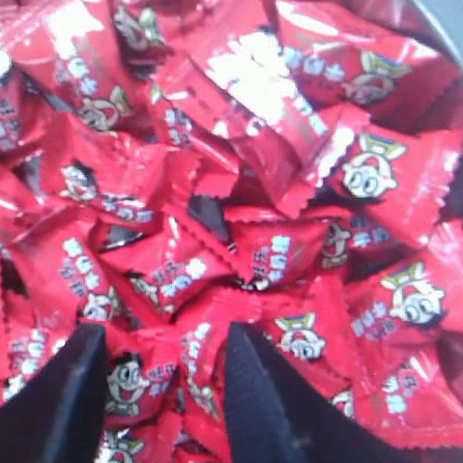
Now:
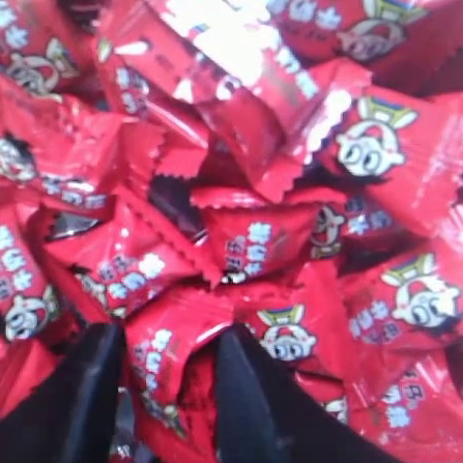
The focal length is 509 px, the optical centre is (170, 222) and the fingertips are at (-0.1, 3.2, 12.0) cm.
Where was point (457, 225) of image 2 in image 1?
[443, 239]
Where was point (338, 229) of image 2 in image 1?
[345, 242]
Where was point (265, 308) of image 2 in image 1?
[282, 315]
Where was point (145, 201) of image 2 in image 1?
[187, 215]
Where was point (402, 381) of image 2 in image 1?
[399, 373]
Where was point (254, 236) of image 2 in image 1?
[276, 247]
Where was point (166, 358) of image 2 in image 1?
[204, 346]
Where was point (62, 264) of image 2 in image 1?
[117, 271]
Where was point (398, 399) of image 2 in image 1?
[396, 388]
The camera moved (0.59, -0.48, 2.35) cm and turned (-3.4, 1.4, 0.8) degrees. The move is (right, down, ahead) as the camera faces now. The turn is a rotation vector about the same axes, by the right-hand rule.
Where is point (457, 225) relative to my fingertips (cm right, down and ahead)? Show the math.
In image 1: (443, 239)
Lens distortion: small
With the camera's turn undone = (443, 239) rotated by (3.4, -1.4, -0.8) degrees = (427, 205)
Parallax in x = 427 − 457 = -30 px
Pixels from centre = 427 − 170 = 257 px
Depth = (focal length × move right − pixels from centre × move ahead) ÷ parallax = (509 × 0.59 − 257 × 2.35) ÷ (-30) = (300.31 − 603.95) ÷ (-30) = -303.64 ÷ (-30) = 10.1 cm
Right of the camera = (x − centre x) × depth ÷ focal length = (457 − 170) × 10.1 ÷ 509 = 5.7 cm
Down from the camera = (y − centre y) × depth ÷ focal length = (225 − 222) × 10.1 ÷ 509 = 0.1 cm
Offset = (right, down, depth) − fingertips = (5.7, 0.1, 10.1) − (-0.1, 3.2, 12.0) = (5.8, -3.1, -1.9) cm
Between the fingers? no
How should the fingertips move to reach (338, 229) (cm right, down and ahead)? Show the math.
In image 1: (345, 242)
Lens distortion: small
With the camera's turn undone = (345, 242) rotated by (3.4, -1.4, -0.8) degrees = (331, 209)
Parallax in y = 209 − 229 = -20 px
Pixels from centre = 209 − 222 = -13 px
Depth = (focal length × move down − pixels from centre × move ahead) ÷ parallax = (509 × (-0.48) − (-13) × 2.35) ÷ (-20) = (-244.32 − (-30.55)) ÷ (-20) = -213.77 ÷ (-20) = 10.7 cm
Right of the camera = (x − centre x) × depth ÷ focal length = (338 − 170) × 10.7 ÷ 509 = 3.5 cm
Down from the camera = (y − centre y) × depth ÷ focal length = (229 − 222) × 10.7 ÷ 509 = 0.1 cm
Offset = (right, down, depth) − fingertips = (3.5, 0.1, 10.7) − (-0.1, 3.2, 12.0) = (3.6, -3.1, -1.3) cm
Between the fingers? no
